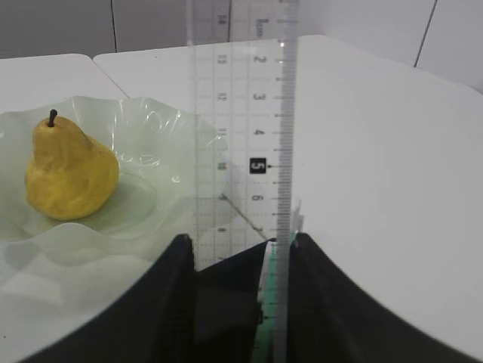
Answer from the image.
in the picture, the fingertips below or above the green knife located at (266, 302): above
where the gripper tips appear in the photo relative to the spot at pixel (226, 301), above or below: above
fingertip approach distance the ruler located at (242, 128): 1.0cm
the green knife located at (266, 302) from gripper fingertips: 2.4cm
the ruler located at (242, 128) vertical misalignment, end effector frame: up 3.7cm
